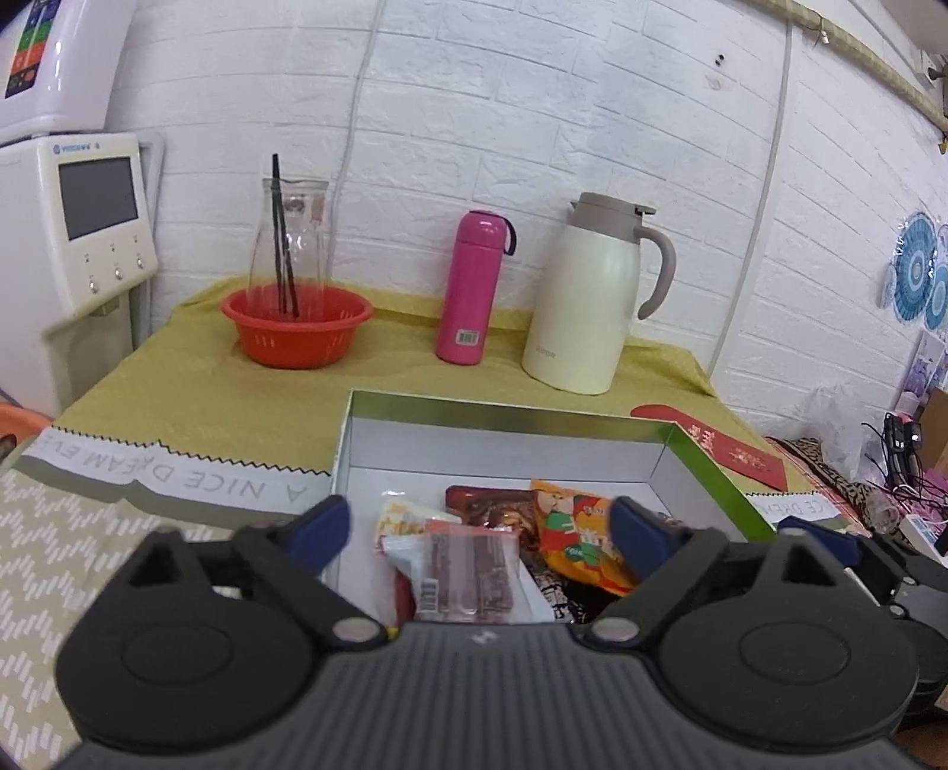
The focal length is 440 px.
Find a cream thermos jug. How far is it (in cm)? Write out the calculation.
Location: (587, 298)
Edge pixels: (544, 274), (649, 315)
Span in the image = √((649 - 544)² + (315 - 274)²) = 113 px
Actual span ≈ 14.5 cm
Depth = focal length × actual span / span in the image = 440 × 14.5 / 113 = 56.5 cm
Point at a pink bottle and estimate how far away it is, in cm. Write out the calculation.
Location: (479, 244)
Edge pixels: (461, 364), (491, 212)
Span in the image = √((491 - 461)² + (364 - 212)²) = 155 px
Actual span ≈ 19.9 cm
Depth = focal length × actual span / span in the image = 440 × 19.9 / 155 = 56.5 cm
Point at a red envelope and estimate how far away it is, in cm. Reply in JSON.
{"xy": [742, 458], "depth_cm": 48.7}
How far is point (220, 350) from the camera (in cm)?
45.4
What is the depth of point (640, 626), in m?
0.060
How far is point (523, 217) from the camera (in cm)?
58.1
